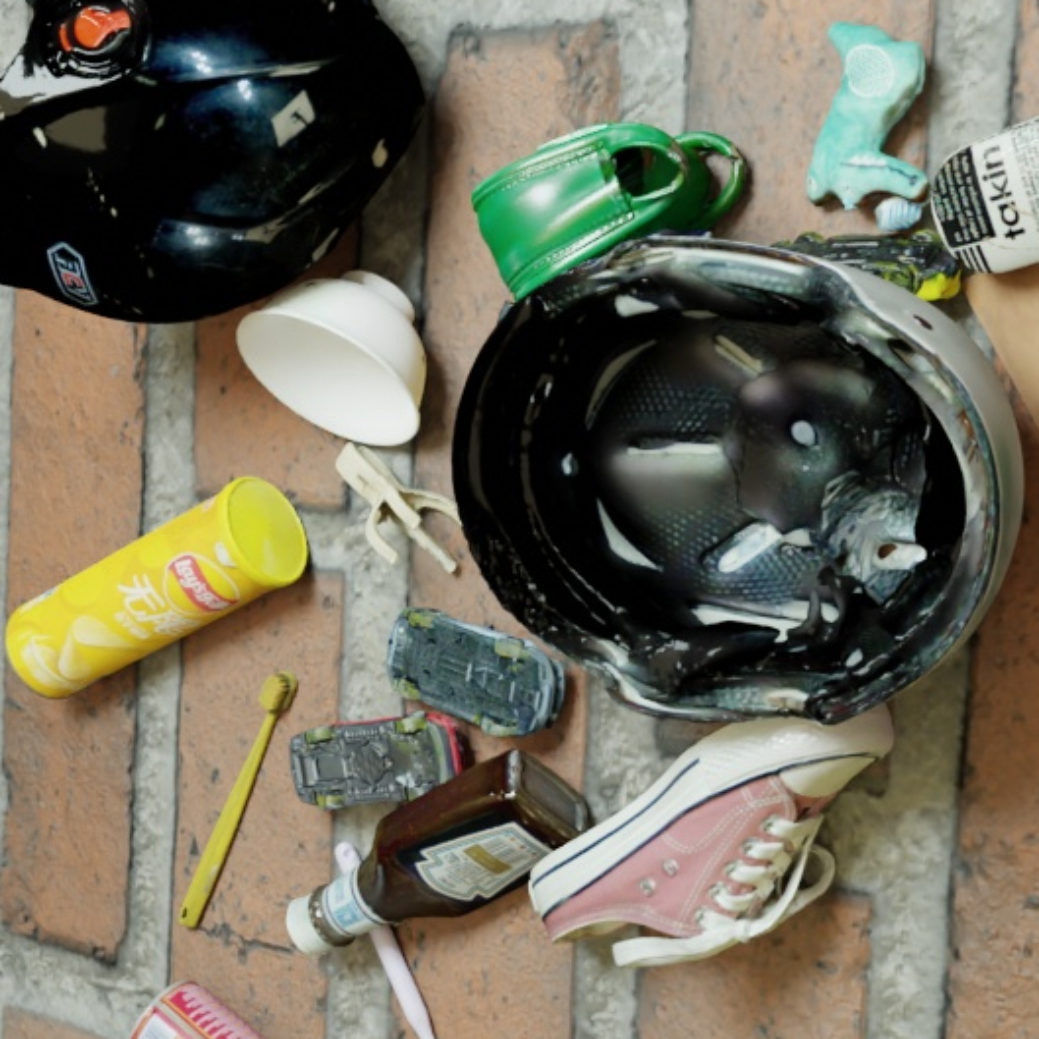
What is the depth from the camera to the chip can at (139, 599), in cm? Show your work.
Edge pixels: (9, 658), (298, 513)
True size parallel to the image plane ≈ 20.6 cm
Size in the image = √((298 - 9)² + (658 - 513)²) = 323 px
Focal length ≈ 1800 px
Depth = focal length × true size / size in the image = 1800 × 20.6 / 323 = 114.8 cm
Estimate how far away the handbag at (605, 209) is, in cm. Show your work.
Edge pixels: (482, 237), (737, 147)
True size parallel to the image plane ≈ 13.7 cm
Size in the image = √((737 - 482)² + (237 - 147)²) = 270 px
Depth = focal length × true size / size in the image = 1800 × 13.7 / 270 = 91.3 cm
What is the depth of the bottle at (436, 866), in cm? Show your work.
Edge pixels: (290, 938), (575, 789)
True size parallel to the image plane ≈ 18.4 cm
Size in the image = √((575 - 290)² + (938 - 789)²) = 322 px
Depth = focal length × true size / size in the image = 1800 × 18.4 / 322 = 102.9 cm
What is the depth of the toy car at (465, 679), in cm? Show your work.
Edge pixels: (388, 645), (563, 703)
True size parallel to the image plane ≈ 10.6 cm
Size in the image = √((563 - 388)² + (703 - 645)²) = 184 px
Depth = focal length × true size / size in the image = 1800 × 10.6 / 184 = 103.7 cm
